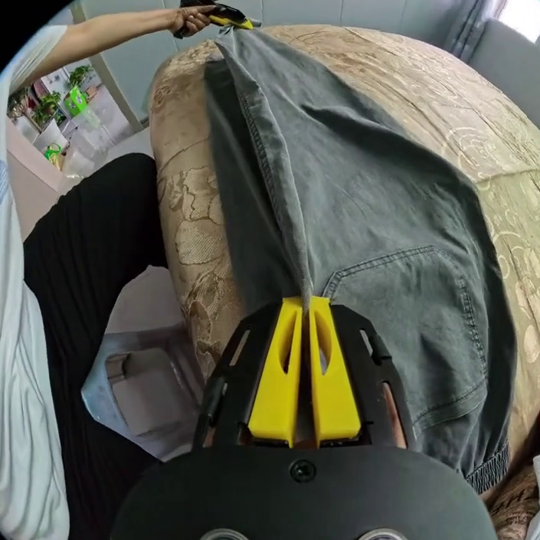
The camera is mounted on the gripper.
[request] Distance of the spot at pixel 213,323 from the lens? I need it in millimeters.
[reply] 239
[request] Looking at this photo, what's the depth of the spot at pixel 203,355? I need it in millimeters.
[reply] 246
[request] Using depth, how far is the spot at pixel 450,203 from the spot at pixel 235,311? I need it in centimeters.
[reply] 32.6
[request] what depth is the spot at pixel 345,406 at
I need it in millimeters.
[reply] 56
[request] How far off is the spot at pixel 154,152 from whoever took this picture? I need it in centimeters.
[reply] 36.8
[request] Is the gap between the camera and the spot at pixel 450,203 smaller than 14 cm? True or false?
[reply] False
